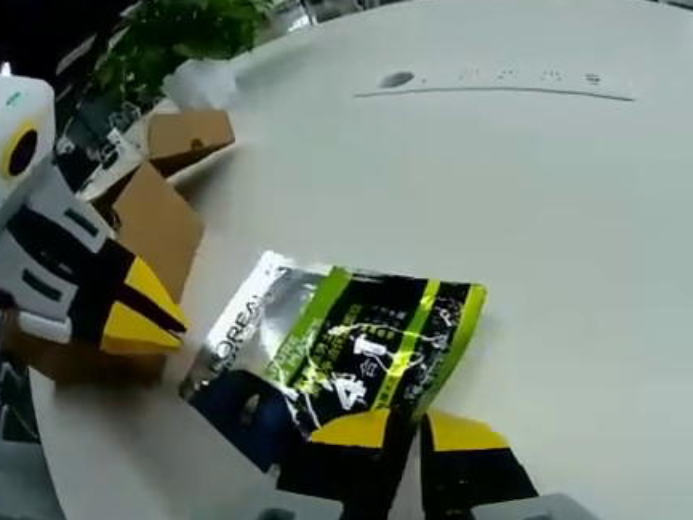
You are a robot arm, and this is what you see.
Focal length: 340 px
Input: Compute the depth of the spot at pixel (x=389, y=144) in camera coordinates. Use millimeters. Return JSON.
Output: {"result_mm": 263}
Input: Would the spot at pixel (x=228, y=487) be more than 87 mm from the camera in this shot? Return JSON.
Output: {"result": true}
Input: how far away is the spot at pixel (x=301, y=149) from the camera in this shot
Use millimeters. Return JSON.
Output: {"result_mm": 320}
